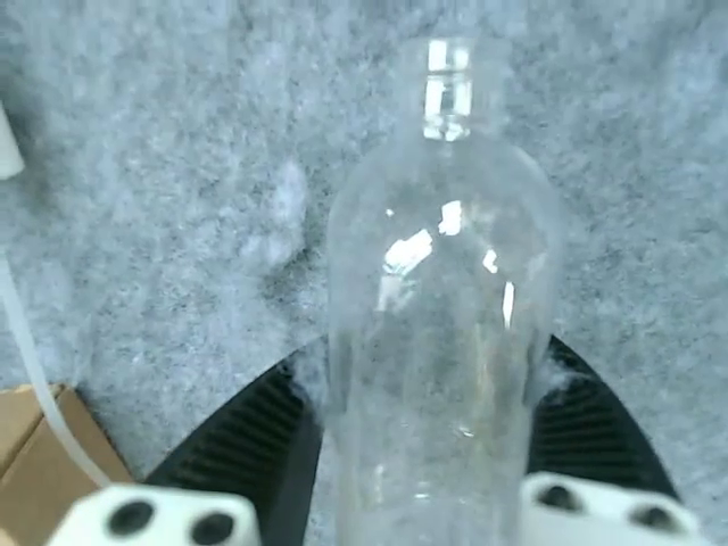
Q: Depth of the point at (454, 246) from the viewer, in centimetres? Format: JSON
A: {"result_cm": 10.8}
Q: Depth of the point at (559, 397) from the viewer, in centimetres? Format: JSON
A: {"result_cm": 10.2}
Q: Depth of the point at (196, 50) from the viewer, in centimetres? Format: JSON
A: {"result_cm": 9.9}
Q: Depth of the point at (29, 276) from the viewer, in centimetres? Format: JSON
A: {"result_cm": 12.6}
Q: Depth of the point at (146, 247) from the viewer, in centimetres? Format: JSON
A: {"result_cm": 12.1}
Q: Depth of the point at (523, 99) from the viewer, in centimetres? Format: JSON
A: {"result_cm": 10.2}
